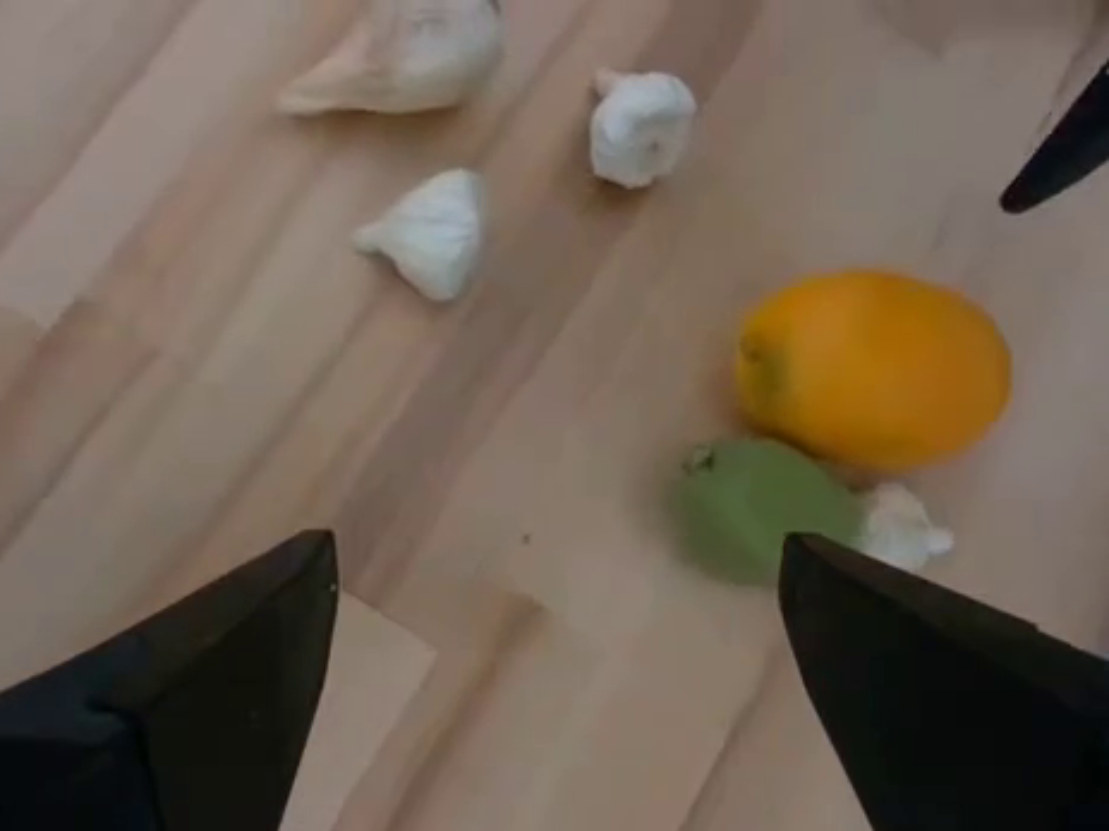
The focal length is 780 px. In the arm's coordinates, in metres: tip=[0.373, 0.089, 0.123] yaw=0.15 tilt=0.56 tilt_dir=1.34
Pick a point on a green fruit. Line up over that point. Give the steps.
Green fruit: at (753, 494)
Going straight down, the gripper lands at: (445, 572)
Gap right in the image ≈ 0.078 m
Gap up in the image ≈ 0.021 m
Image right, in the arm's axes = (cos(yaw), sin(yaw)) = (cos(0.15), sin(0.15)) = (0.989, 0.149)
Image up, in the arm's axes = (-sin(yaw), cos(yaw)) = (-0.149, 0.989)
Move = gap right × image right + gap up × image up = 0.078 × (0.989, 0.149) + 0.021 × (-0.149, 0.989) = (0.074, 0.032) m
Target = tip + move = (0.373, 0.089) + (0.074, 0.032) = (0.447, 0.121) m
Distance to move = √(0.074² + 0.032²) = 0.081 m
Lined up before moving (within 0.02 m)? 0.081 ≥ 0.02, so no
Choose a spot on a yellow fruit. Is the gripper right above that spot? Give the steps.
Yellow fruit: at (870, 358)
Going straight down, the gripper lands at: (445, 572)
Gap right in the image ≈ 0.108 m
Gap up in the image ≈ 0.057 m
Image right, in the arm's axes = (cos(yaw), sin(yaw)) = (cos(0.15), sin(0.15)) = (0.989, 0.149)
Image up, in the arm's axes = (-sin(yaw), cos(yaw)) = (-0.149, 0.989)
Move = gap right × image right + gap up × image up = 0.108 × (0.989, 0.149) + 0.057 × (-0.149, 0.989) = (0.098, 0.072) m
Target = tip + move = (0.373, 0.089) + (0.098, 0.072) = (0.471, 0.161) m
Distance to move = √(0.098² + 0.072²) = 0.122 m
Lined up (within 0.02 m)? 0.122 ≥ 0.02, so no
